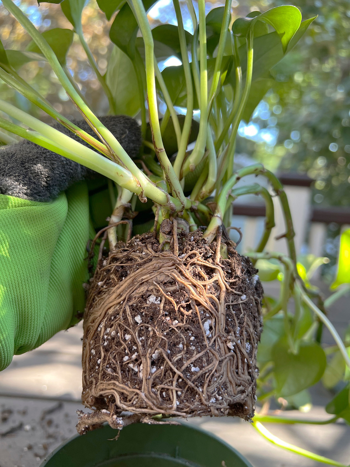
* **distance the dense tangled root near (171, 333) to the bare stem near (236, 94):** 0.168 m
* **the green heart-shaped leaf near (276, 20) distance from the pothos stem near (95, 68):** 0.136 m
* **measured depth of the thick green stem near (244, 94):** 0.305 m
* **real distance the thick green stem near (244, 94) to the spot at pixel (213, 350):** 0.169 m
* **depth of the dense tangled root:** 0.255 m
* **the spot at pixel (134, 308)/the pothos stem near (95, 68) farther from lens:** the pothos stem near (95, 68)
